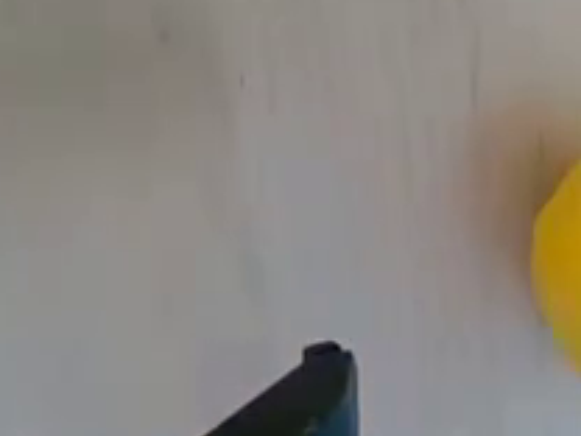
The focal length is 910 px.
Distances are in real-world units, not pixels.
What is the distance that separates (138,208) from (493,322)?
0.256ft

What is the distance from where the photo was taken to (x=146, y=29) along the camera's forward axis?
154 millimetres

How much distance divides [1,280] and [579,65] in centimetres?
11.5

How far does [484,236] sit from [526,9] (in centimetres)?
4.6

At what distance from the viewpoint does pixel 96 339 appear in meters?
0.168

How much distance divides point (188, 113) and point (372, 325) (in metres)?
0.056

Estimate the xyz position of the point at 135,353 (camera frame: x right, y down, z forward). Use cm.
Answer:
(-2.8, 2.5, 17.0)

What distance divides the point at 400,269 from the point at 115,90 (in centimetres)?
6.4

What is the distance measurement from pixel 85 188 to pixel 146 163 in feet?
0.036

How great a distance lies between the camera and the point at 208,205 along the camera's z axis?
16.6 centimetres

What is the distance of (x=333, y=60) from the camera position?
0.163 m

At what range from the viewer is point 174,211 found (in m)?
0.164

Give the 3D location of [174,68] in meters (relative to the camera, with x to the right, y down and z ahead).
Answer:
(-0.019, -0.025, 0.157)

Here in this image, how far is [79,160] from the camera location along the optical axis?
6.22 inches

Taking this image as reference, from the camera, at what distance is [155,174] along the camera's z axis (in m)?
0.162

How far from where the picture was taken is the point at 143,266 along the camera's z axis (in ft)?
0.545

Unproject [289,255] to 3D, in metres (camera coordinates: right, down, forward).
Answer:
(0.000, 0.007, 0.172)

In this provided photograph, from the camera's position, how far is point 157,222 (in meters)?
0.164
